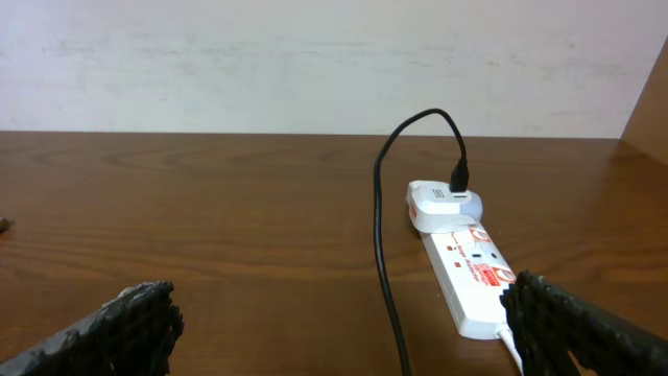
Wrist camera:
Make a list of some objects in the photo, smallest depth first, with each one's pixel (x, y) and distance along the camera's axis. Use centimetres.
1. white power strip: [472, 274], 29.6 cm
2. black USB cable: [459, 177], 34.2 cm

